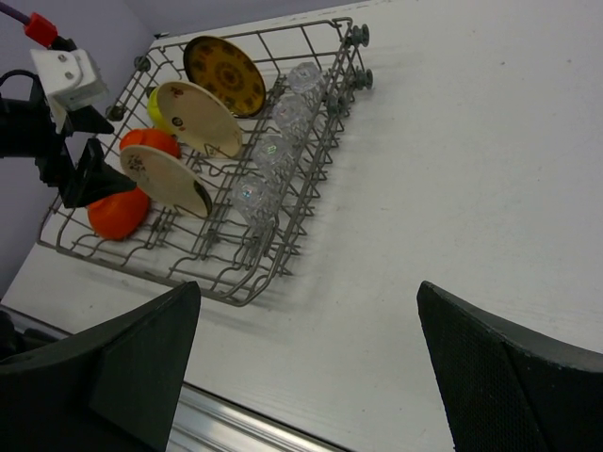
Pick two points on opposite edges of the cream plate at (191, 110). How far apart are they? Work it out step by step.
Actual size: about 14.8 cm
Opposite edges: (161, 85), (237, 152)
Size in pixels = sqrt((237 - 161)^2 + (152 - 85)^2) = 101 px
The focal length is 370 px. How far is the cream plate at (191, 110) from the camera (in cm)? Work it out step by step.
Distance from the camera = focal length * actual size / size in pixels = 370 * 14.8 / 101 = 54.2 cm
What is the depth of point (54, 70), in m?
0.317
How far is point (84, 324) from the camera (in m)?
0.590
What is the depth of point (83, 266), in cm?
65.5
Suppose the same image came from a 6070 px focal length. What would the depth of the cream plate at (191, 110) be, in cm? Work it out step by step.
Distance from the camera = focal length * actual size / size in pixels = 6070 * 14.8 / 101 = 889.5 cm
